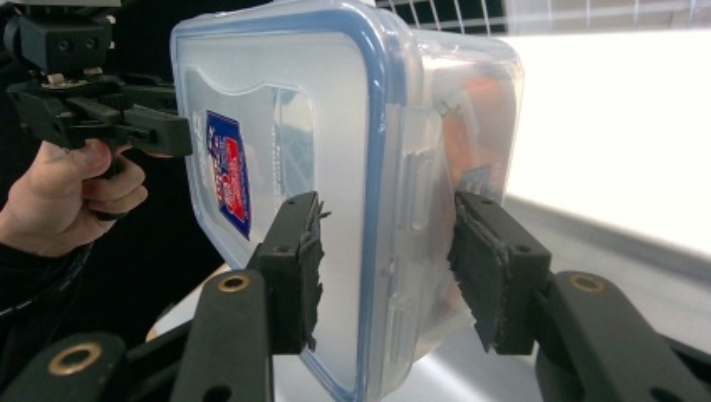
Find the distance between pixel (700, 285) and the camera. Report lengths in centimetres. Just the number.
27.4
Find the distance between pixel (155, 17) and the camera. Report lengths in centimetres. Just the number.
98.5
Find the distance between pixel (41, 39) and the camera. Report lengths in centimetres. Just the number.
22.3
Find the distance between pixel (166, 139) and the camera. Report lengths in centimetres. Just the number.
21.5
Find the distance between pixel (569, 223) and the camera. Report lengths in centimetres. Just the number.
35.6
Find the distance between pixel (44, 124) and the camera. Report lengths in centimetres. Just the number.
22.1
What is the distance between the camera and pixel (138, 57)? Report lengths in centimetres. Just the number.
100.6
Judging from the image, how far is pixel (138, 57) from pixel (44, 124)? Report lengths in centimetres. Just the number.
95.4
